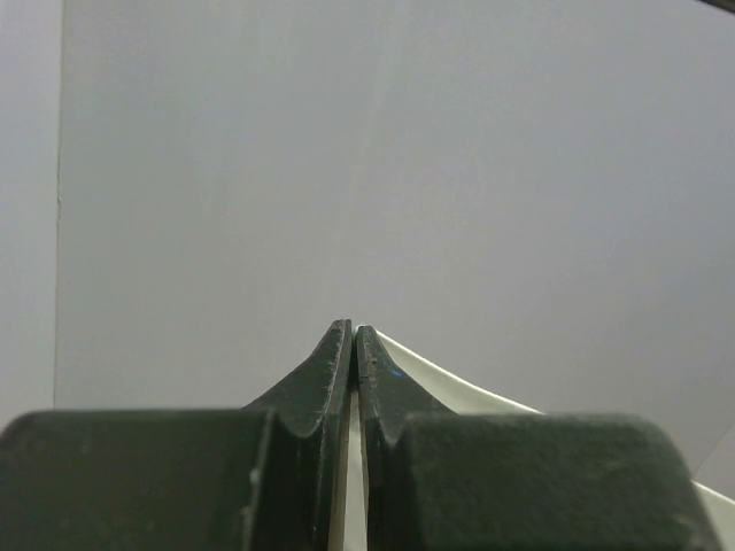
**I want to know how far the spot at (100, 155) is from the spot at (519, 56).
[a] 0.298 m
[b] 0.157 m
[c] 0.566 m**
c

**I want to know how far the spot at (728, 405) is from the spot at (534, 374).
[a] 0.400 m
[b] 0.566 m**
a

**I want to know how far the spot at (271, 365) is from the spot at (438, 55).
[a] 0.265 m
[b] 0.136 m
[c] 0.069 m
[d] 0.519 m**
d

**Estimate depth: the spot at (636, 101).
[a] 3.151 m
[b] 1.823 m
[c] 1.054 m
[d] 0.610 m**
d

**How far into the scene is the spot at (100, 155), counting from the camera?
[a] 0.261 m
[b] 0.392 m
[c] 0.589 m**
c

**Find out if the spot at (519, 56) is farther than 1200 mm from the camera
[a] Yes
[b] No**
b

